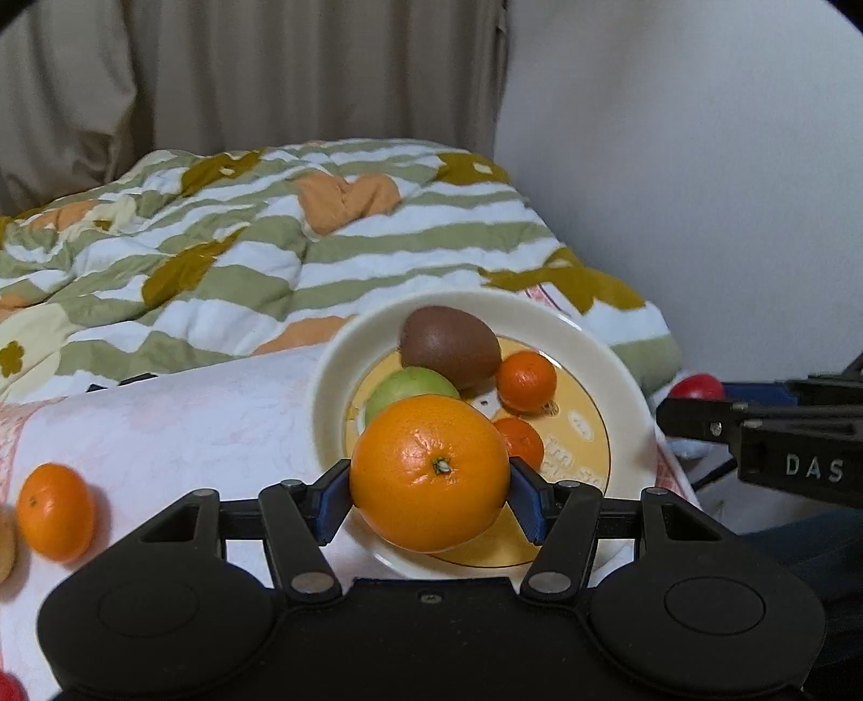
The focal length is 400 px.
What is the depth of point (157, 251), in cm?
60.1
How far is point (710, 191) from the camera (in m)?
0.51
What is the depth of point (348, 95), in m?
1.01
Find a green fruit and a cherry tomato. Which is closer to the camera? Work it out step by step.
Green fruit: pixel (405, 383), depth: about 19.5 cm
Cherry tomato: pixel (702, 385), depth: about 15.7 cm
Depths: 15.7 < 19.5
Answer: cherry tomato
